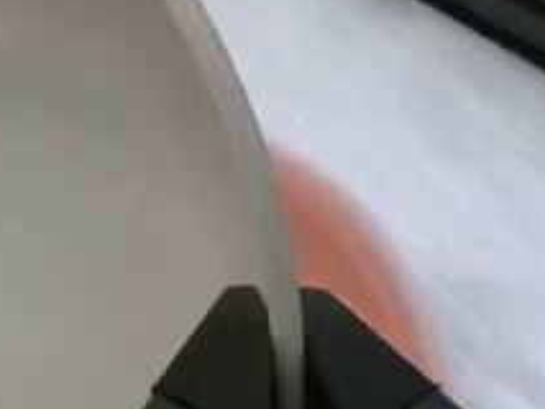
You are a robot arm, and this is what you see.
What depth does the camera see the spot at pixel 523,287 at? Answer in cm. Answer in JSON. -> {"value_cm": 28.4}
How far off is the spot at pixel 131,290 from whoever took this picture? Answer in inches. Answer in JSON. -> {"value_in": 5.2}
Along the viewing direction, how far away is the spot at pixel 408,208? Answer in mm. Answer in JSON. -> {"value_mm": 308}
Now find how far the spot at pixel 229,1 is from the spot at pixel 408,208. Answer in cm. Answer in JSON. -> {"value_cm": 13.5}
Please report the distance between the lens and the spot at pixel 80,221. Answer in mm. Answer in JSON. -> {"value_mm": 134}
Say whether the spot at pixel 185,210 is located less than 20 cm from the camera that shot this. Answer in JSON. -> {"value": true}
